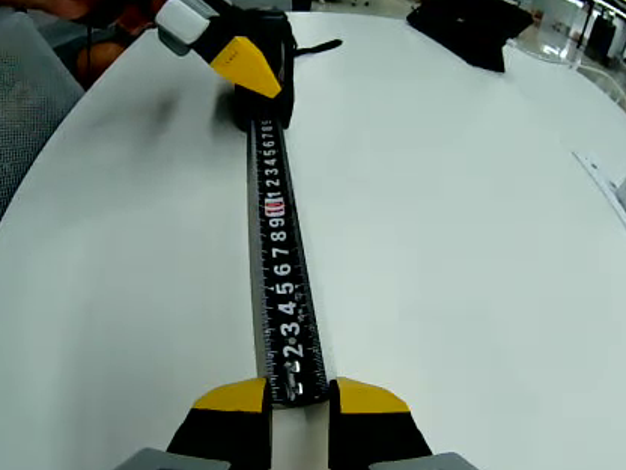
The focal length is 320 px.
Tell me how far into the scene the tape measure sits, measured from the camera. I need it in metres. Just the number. 0.11
